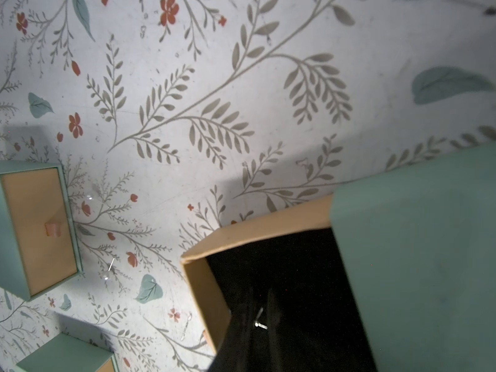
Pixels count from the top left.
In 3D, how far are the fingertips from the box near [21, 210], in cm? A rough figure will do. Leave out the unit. 18
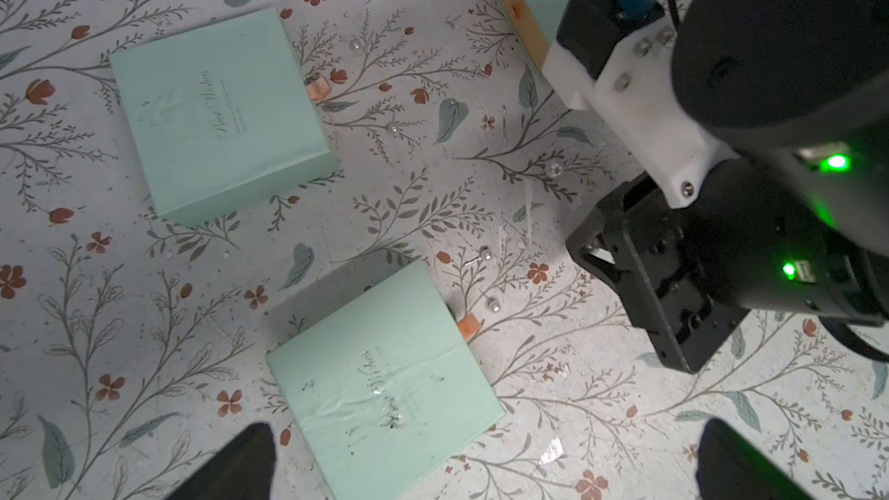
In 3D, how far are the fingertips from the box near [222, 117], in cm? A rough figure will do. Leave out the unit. 22
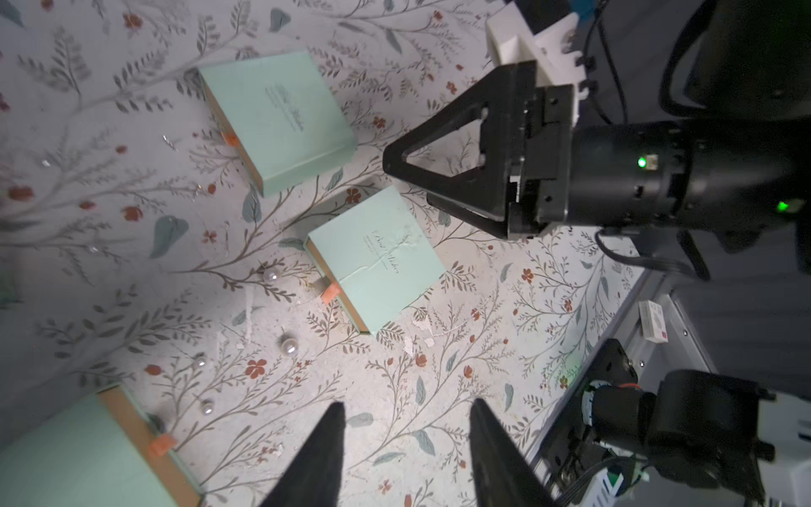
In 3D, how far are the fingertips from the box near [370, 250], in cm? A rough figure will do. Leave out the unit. 15
